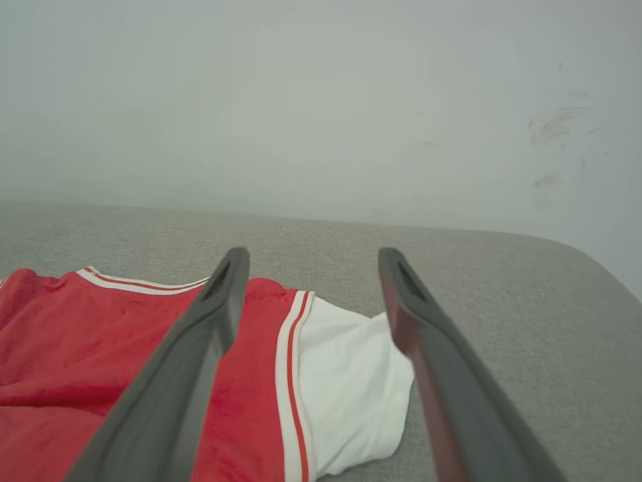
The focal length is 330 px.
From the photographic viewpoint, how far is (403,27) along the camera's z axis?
0.462 m

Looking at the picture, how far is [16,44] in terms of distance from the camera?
1.666 feet

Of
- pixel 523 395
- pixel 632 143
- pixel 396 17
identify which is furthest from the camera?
pixel 632 143

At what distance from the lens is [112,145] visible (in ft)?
1.930

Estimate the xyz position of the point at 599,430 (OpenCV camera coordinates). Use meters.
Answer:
(0.193, 0.131, 0.222)

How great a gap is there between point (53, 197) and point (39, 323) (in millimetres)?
546

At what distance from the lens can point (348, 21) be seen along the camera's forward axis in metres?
0.463

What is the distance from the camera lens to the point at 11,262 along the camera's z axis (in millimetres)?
338

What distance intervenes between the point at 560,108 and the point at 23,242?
0.768 meters

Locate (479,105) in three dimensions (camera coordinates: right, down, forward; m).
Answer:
(0.245, -0.210, 0.507)

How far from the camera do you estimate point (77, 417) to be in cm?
18.6

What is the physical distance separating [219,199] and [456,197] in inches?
17.39

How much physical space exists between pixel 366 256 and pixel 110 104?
1.716ft

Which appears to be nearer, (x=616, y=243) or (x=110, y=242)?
(x=110, y=242)

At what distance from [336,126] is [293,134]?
0.242 feet

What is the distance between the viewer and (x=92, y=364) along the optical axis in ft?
0.717

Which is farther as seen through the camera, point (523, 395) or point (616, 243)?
point (616, 243)

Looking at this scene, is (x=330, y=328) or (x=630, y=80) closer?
(x=330, y=328)

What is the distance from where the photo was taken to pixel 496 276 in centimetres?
35.9

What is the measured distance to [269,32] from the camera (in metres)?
0.477

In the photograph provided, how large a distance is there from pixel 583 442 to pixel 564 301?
15.7 cm

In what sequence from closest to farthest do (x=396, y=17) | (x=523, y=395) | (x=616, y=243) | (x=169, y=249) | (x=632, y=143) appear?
(x=523, y=395) < (x=169, y=249) < (x=396, y=17) < (x=632, y=143) < (x=616, y=243)

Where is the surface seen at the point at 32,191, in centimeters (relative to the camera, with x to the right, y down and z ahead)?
(-61.3, -10.6, 65.5)
